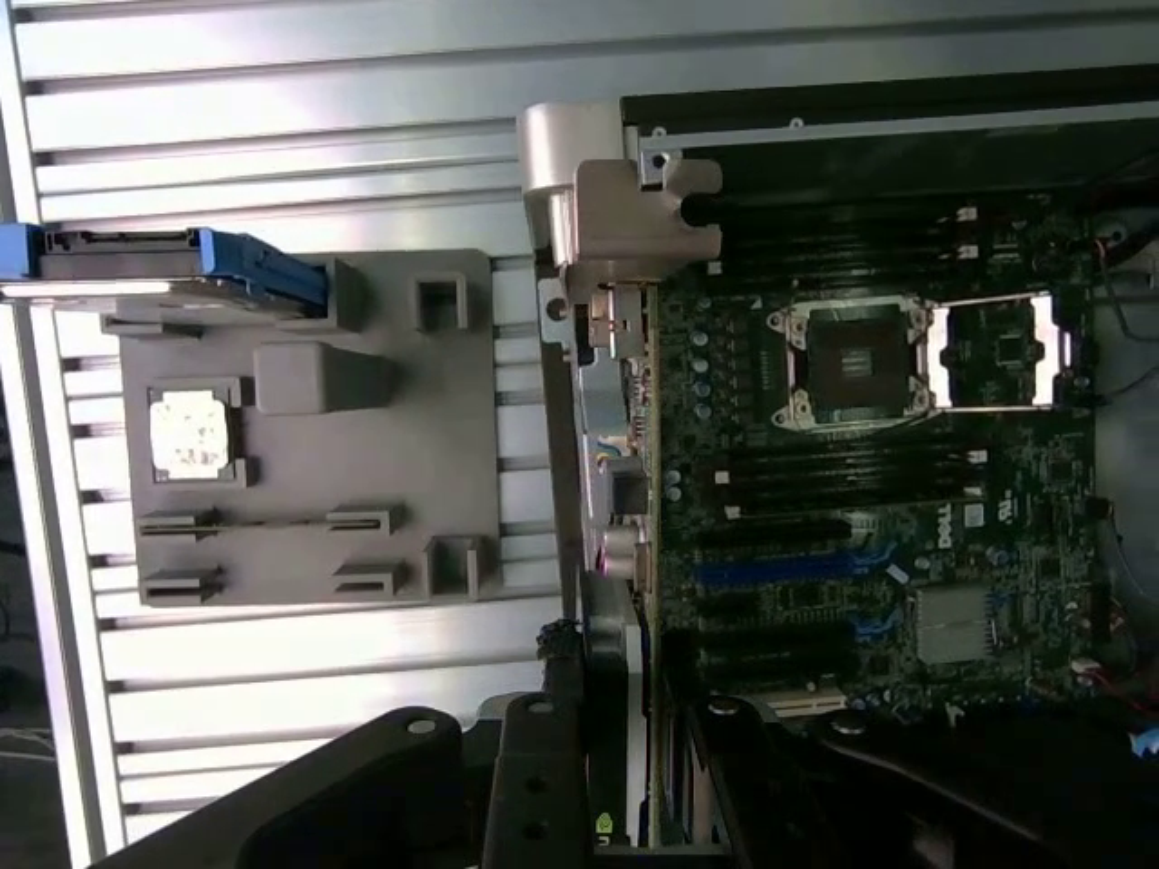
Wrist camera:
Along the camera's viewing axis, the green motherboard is 41.4 cm out.
